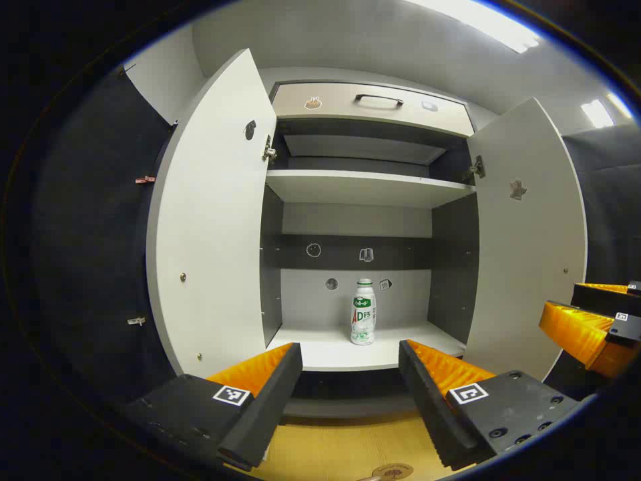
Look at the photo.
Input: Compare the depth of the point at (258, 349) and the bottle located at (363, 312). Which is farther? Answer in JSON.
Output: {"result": "bottle located at (363, 312)"}
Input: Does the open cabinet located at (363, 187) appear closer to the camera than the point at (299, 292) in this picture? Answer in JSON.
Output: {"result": true}
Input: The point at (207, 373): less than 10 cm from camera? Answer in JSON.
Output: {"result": false}
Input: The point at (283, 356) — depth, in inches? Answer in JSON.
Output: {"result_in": 5.1}
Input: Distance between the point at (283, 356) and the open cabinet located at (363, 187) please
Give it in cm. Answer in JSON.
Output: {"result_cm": 44.8}
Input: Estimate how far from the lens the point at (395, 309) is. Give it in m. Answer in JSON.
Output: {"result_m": 0.646}
